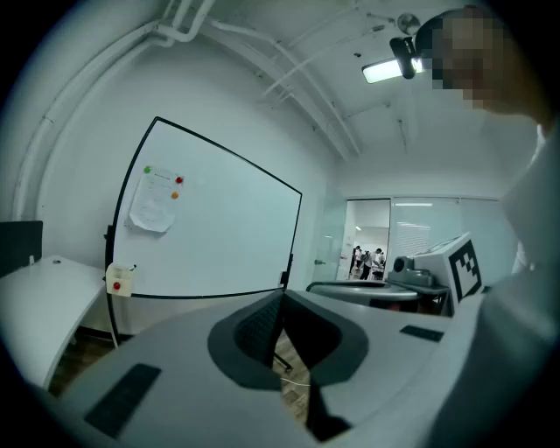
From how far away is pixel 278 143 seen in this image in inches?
63.90

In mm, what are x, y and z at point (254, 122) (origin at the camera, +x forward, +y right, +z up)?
(1364, -318, 1244)

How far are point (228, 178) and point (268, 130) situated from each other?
1.228 metres

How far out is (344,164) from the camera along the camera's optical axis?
262.2 cm

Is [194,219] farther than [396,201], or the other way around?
[396,201]

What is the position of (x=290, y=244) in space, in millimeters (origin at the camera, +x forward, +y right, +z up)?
(1146, 85, -182)

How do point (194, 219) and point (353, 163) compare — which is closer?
point (194, 219)

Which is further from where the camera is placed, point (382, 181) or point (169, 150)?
point (382, 181)

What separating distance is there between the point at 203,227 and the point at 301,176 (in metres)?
1.652

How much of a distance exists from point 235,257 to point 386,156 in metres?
3.145

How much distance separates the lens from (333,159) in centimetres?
270.1

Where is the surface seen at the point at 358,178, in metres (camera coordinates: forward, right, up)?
(2.427, 1.613, 0.950)

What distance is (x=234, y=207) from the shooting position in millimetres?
774

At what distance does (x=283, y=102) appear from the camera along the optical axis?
165.6 centimetres

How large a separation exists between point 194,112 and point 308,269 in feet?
8.007

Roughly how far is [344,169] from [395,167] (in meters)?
1.042

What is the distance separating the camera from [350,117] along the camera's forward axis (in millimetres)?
1802

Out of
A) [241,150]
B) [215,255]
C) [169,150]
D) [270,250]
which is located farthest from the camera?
[241,150]

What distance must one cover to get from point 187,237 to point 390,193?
2.938 m

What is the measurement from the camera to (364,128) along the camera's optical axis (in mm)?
1909

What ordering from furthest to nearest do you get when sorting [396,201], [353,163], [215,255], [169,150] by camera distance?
1. [353,163]
2. [396,201]
3. [215,255]
4. [169,150]

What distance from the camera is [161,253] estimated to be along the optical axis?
0.504 m

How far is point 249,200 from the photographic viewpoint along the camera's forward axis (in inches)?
33.18
